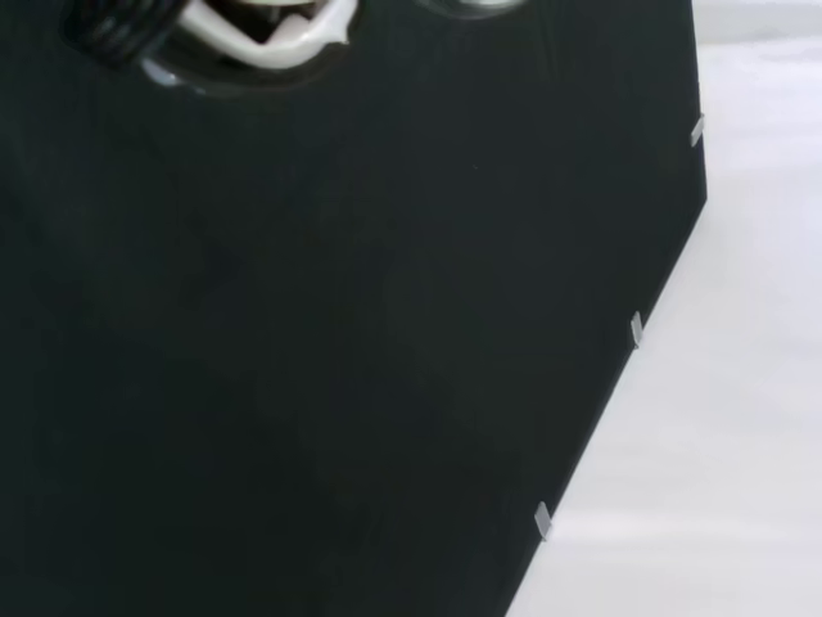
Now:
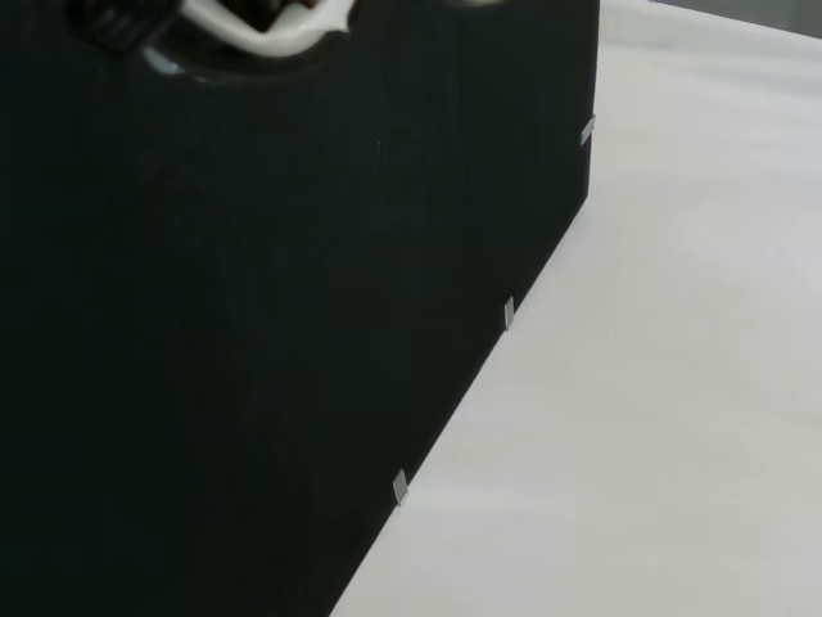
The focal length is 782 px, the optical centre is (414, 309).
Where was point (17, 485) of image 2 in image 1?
[160, 538]
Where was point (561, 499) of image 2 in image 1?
[720, 520]
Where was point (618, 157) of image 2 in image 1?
[735, 154]
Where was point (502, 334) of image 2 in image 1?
[633, 353]
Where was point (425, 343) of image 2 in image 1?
[550, 368]
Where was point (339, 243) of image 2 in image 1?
[447, 274]
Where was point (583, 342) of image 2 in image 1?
[723, 351]
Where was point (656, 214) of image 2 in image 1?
[786, 206]
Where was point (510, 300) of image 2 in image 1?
[636, 315]
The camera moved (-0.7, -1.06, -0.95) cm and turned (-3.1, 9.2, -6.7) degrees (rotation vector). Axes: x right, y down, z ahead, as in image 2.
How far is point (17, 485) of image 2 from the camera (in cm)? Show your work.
Match in image 1: (160, 538)
Lens distortion: small
Corrected for the turn = (160, 538) rotated by (3.1, -9.2, 6.7) degrees = (-8, 467)
Shift in x = -8 − 17 = -25 px
Pixels from centre = -8 − 414 = -422 px
Depth = (focal length × move right − pixels from centre × move ahead) / shift = (782 × (-0.7) − (-422) × (-0.95)) / (-25) = (-547.4 − 400.9) / (-25) = -948.3 / (-25) = 37.9 cm
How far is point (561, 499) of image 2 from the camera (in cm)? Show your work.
Match in image 1: (720, 520)
Lens distortion: small
Corrected for the turn = (720, 520) rotated by (3.1, -9.2, 6.7) degrees = (558, 492)
Shift in y = 492 − 499 = -7 px, too small to triangulate
Estimated depth ≈ 78.5 cm
